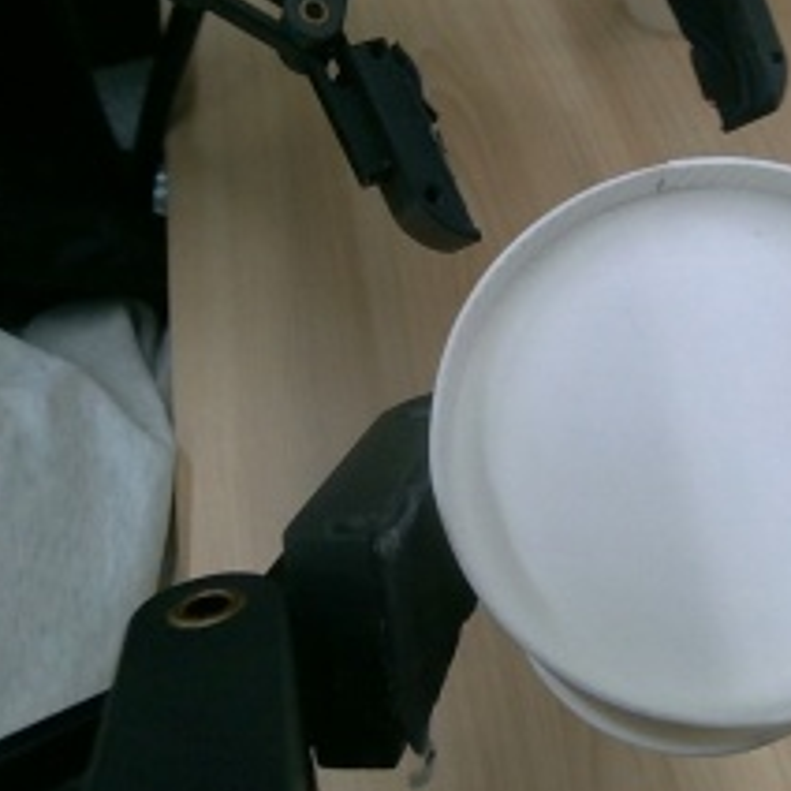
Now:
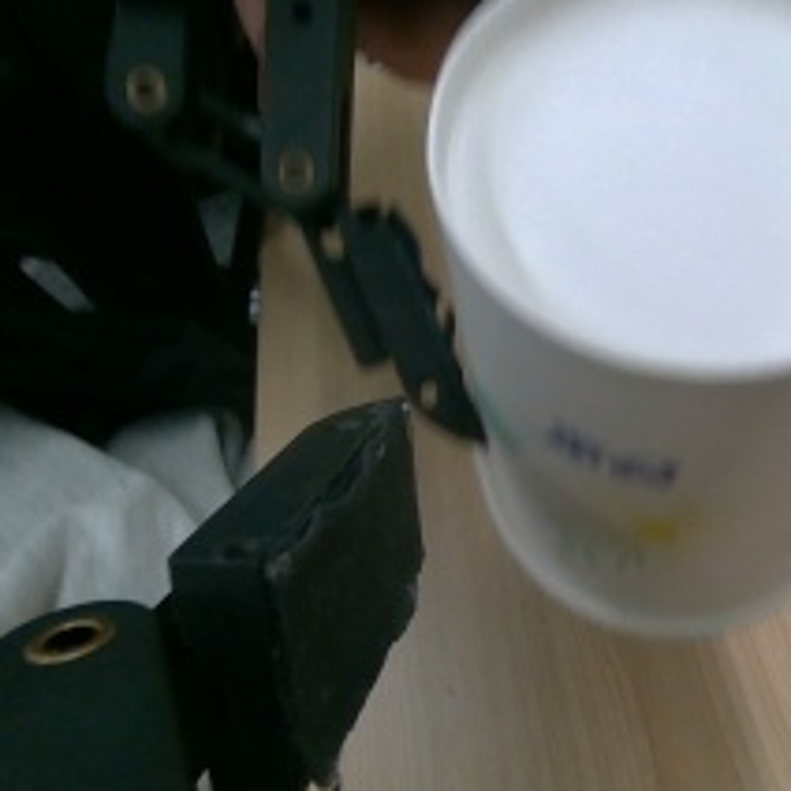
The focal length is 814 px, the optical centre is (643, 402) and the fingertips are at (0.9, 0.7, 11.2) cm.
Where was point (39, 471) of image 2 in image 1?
out of view
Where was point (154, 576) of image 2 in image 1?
[84, 456]
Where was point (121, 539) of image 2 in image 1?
[46, 419]
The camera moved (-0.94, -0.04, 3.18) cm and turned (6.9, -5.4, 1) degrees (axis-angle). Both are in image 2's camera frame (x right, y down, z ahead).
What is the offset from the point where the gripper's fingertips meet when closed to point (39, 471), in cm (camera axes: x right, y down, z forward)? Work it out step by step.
Same point in image 1: out of view, so can't triangulate
Depth by eye ≈ 27.2 cm
Right of the camera ≈ -20.4 cm
Down from the camera ≈ 2.4 cm
From the fingertips = (right, down, depth) − fingertips = (-20.4, 2.4, 27.2) − (0.9, 0.7, 11.2) = (-21.3, 1.7, 16.0) cm
Between the fingers? no
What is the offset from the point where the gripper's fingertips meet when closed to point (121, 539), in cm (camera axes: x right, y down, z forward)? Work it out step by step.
Same point in image 1: (46, 419)
Lens distortion: small
With the camera's turn undone = (46, 419) rotated by (-6.9, 5.4, -1) degrees = (153, 523)
Parallax in x = 153 − 121 = 32 px
Pixels from centre = 153 − 643 = -490 px
Depth = (focal length × move right − pixels from centre × move ahead) ÷ parallax = (814 × (-0.94) − (-490) × 3.18) ÷ 32 = (-765.16 − (-1558.2)) ÷ 32 = 793.04 ÷ 32 = 24.8 cm
Right of the camera ≈ -16.1 cm
Down from the camera ≈ 4.2 cm
From the fingertips = (right, down, depth) − fingertips = (-16.1, 4.2, 24.8) − (0.9, 0.7, 11.2) = (-17.0, 3.5, 13.6) cm
Between the fingers? no
